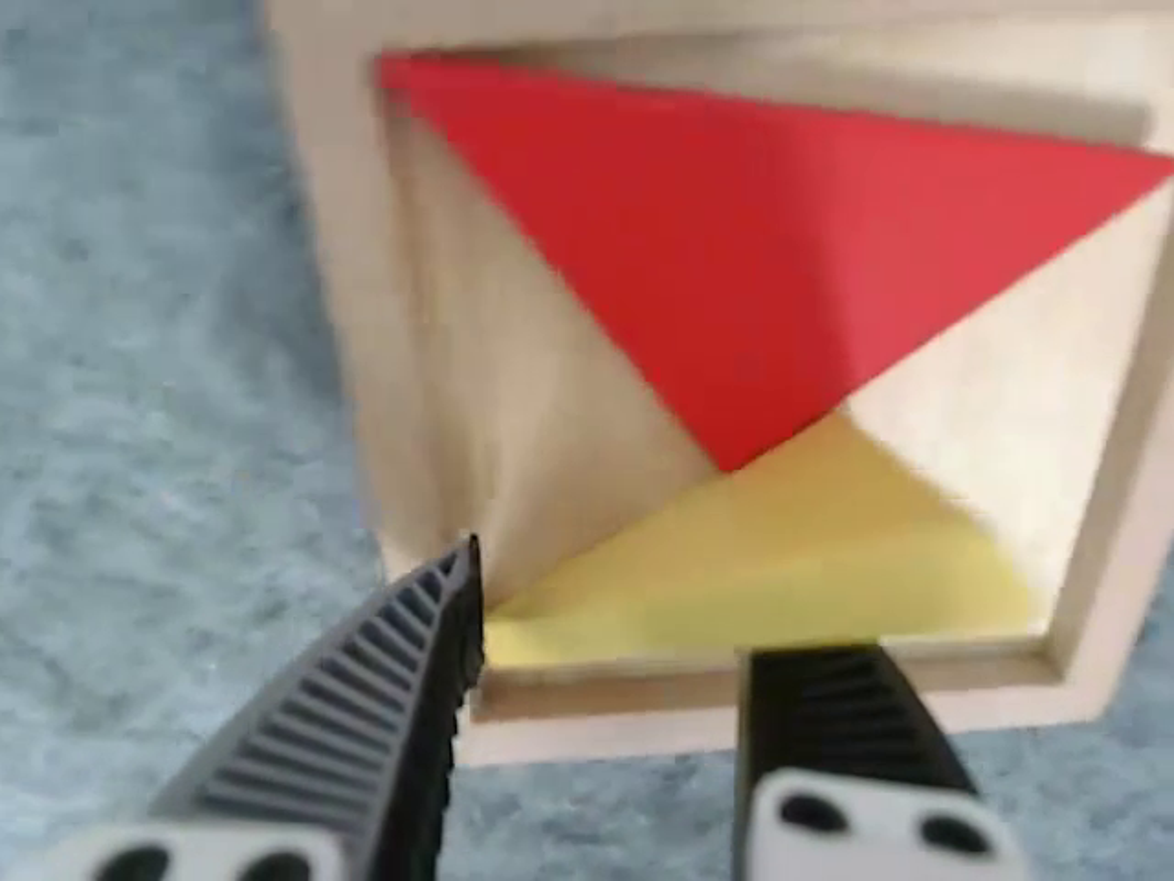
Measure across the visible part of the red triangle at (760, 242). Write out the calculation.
Actual span ≈ 5.0 cm
Edges: (730, 467), (779, 105)
Span in pixels = √((779 - 730)² + (467 - 105)²) = 365 px
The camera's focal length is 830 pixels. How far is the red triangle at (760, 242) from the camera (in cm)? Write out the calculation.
Depth = focal length · actual span / span in pixels = 830 · 5.0 / 365 = 11.4 cm
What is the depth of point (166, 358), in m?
0.115
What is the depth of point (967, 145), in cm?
10.1
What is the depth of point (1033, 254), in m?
0.108
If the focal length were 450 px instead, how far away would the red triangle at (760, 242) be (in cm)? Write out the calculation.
Depth = focal length · actual span / span in pixels = 450 · 5.0 / 365 = 6.2 cm
